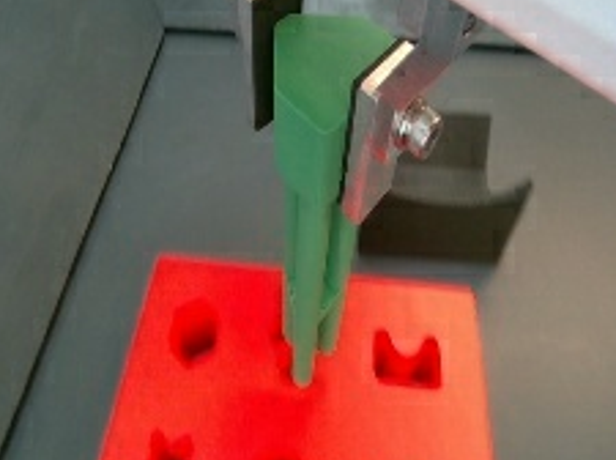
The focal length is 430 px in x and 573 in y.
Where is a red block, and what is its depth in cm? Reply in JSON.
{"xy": [390, 458], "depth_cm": 24.6}
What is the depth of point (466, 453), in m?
0.245
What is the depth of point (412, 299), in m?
0.293
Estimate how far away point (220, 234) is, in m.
0.388
